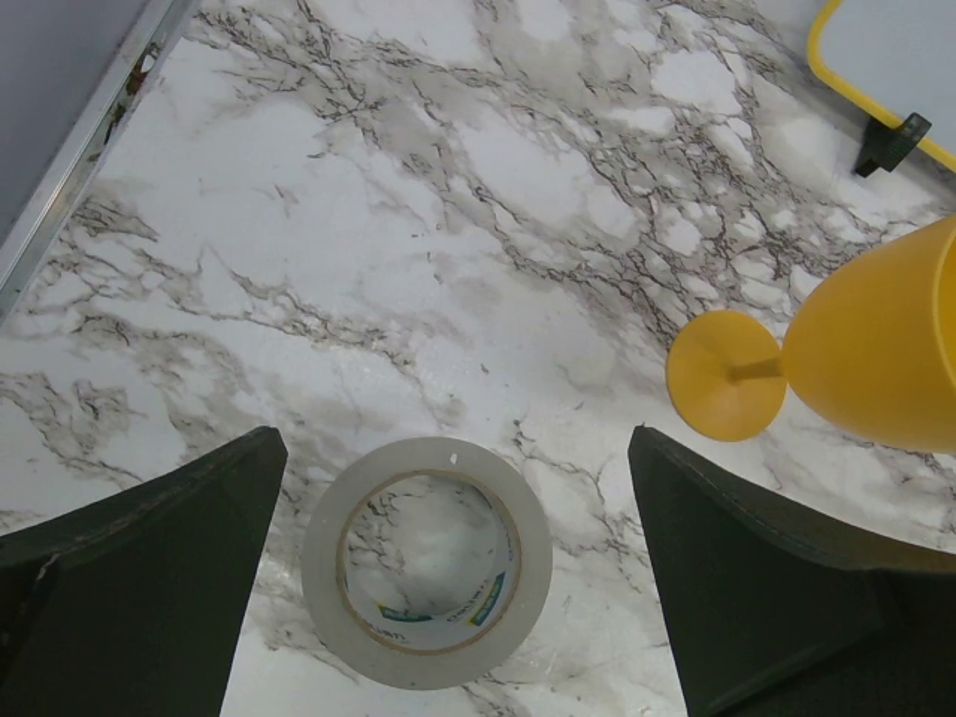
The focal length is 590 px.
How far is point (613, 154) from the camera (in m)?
0.338
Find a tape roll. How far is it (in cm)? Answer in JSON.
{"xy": [420, 650], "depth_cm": 25.0}
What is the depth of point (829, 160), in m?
0.361
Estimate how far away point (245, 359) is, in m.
0.294
